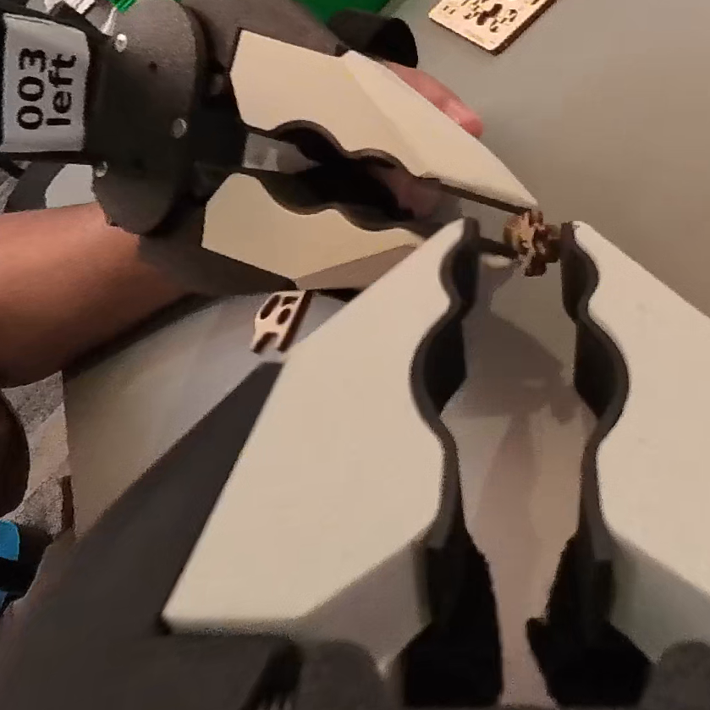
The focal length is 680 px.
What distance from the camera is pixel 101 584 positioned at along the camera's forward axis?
0.252ft

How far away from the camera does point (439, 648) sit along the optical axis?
0.635 feet

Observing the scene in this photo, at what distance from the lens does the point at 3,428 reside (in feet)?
1.463

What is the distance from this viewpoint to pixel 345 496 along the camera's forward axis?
0.079m

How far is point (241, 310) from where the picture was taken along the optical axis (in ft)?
1.203

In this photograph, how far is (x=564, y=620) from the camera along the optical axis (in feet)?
0.564

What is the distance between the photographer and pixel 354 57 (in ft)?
0.577
